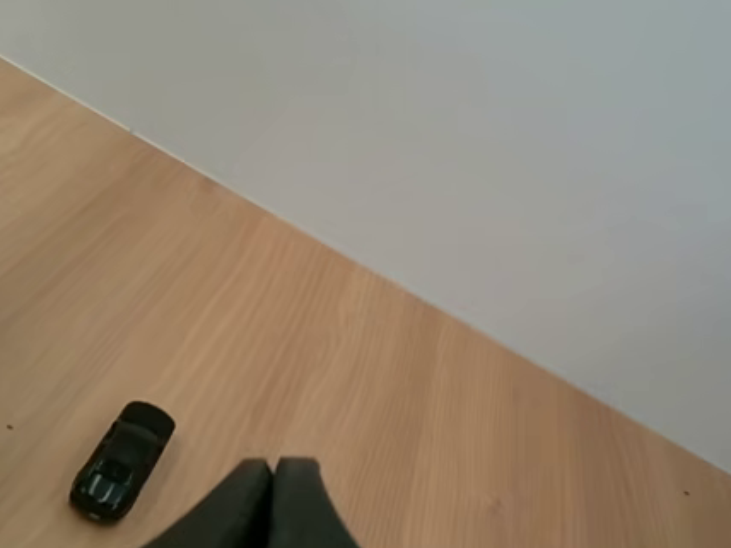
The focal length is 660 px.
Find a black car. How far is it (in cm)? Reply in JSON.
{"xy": [111, 478], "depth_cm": 29.3}
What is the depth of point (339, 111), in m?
0.462
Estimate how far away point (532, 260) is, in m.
0.499
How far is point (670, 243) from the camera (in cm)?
46.7
